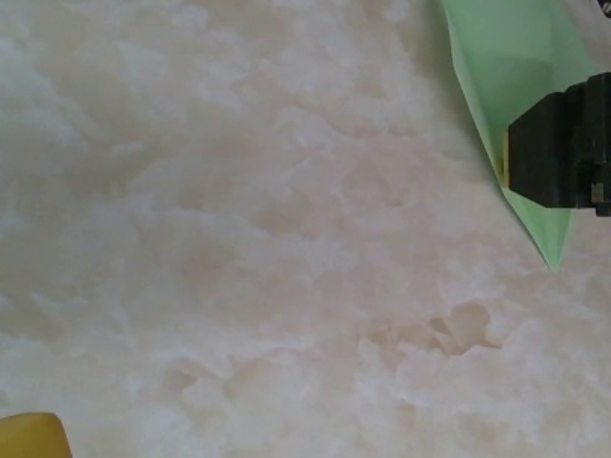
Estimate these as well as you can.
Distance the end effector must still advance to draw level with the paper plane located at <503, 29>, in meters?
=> Roughly 0.36 meters
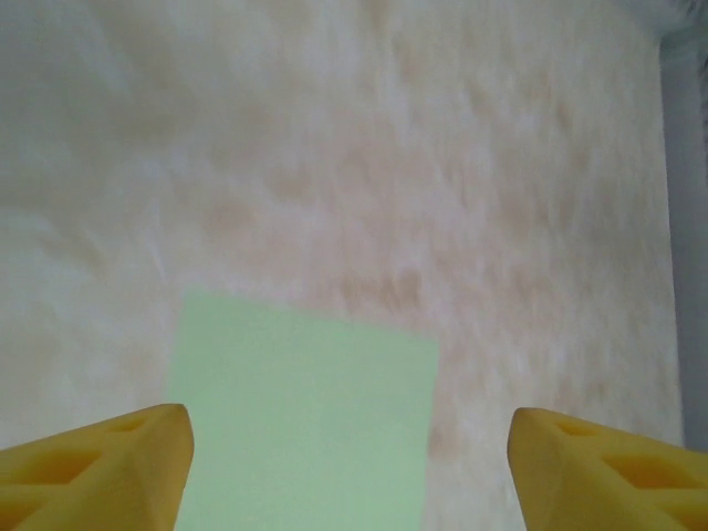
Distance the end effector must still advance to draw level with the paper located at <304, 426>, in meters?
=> Roughly 0.12 meters
